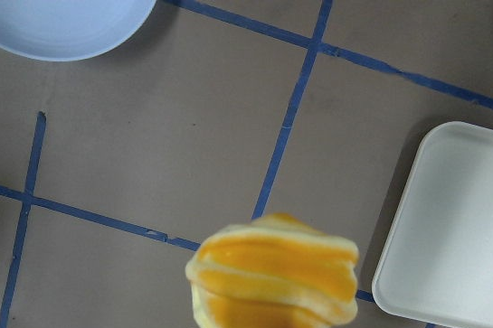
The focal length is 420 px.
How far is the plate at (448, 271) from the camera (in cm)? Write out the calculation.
Physical span ≈ 22.3 cm
Opposite edges: (442, 324), (485, 129)
Apparent span = √((485 - 442)² + (324 - 129)²) = 200 px
Distance from the camera = focal length · physical span / apparent span = 420 · 22.3 / 200 = 46.8 cm
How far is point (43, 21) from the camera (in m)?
0.411
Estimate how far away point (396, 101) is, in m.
0.431
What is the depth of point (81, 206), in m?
0.460
